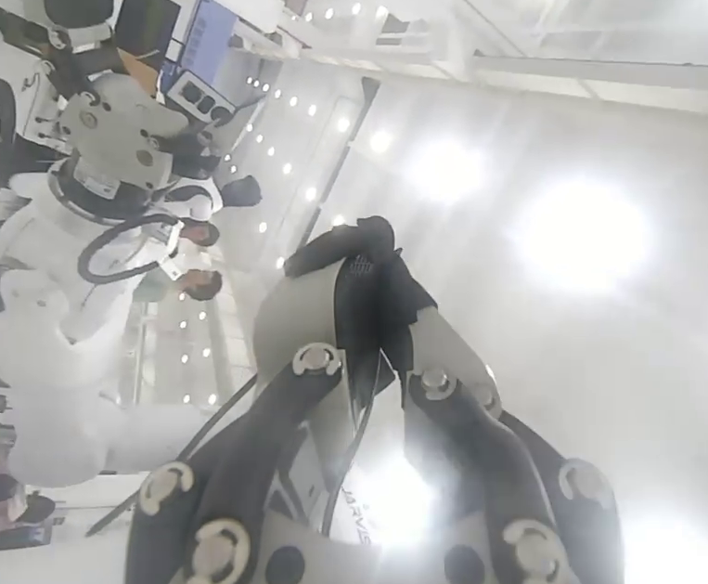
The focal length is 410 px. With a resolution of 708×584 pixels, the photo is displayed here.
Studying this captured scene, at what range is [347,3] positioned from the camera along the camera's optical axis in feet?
22.263

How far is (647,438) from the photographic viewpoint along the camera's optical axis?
11.782 feet

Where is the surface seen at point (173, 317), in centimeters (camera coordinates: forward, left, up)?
(673.4, 278.0, -37.3)

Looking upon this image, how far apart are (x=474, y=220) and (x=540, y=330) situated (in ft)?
5.334

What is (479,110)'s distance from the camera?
17.614 ft

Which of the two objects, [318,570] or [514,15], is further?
[514,15]

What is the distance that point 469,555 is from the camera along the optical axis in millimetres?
63

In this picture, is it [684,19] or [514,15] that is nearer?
[684,19]

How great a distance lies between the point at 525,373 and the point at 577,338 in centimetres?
67.4

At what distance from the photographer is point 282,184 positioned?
7634mm

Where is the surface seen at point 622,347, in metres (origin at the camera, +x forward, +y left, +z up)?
(3.798, -2.591, -0.530)

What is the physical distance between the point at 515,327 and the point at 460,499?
4.870 meters

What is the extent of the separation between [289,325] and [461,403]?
0.047 metres

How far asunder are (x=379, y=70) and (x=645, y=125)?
4.329m

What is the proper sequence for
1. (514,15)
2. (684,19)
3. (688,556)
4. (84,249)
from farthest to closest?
(514,15) > (684,19) > (688,556) > (84,249)

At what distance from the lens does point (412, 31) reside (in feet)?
19.674

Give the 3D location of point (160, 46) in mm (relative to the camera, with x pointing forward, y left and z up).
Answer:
(2604, 1187, 1527)

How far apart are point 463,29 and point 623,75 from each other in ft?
8.341

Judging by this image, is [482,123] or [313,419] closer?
[313,419]

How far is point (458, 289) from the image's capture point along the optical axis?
517.6 centimetres

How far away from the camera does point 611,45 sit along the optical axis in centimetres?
423.4

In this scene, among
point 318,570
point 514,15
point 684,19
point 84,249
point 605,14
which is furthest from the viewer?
point 514,15

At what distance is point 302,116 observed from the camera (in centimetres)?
745.3
